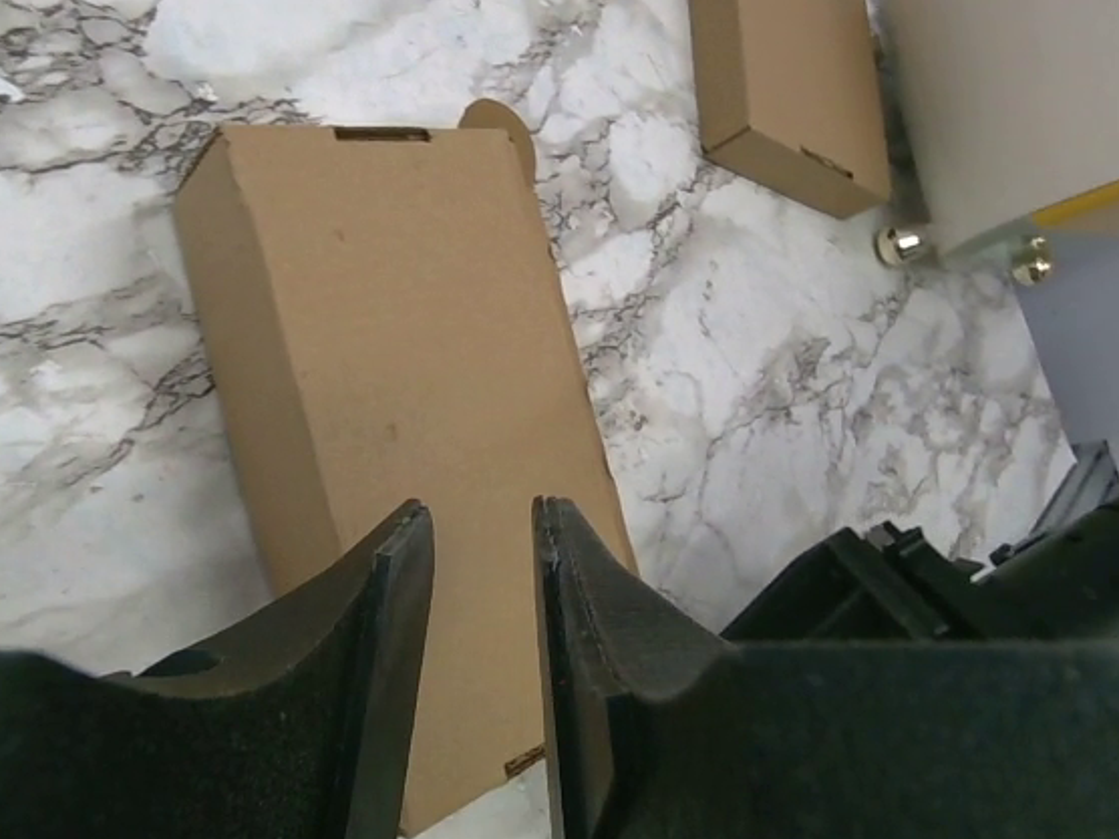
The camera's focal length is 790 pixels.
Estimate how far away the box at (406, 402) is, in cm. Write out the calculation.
Real size ≈ 17.9 cm
Edges: (337, 128), (503, 781)
Size in pixels = √((503 - 337)² + (781 - 128)²) = 674 px
Depth = focal length × real size / size in pixels = 790 × 17.9 / 674 = 21.0 cm
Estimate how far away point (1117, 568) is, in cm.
23.3
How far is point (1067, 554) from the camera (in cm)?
24.3
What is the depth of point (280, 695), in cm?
6.1
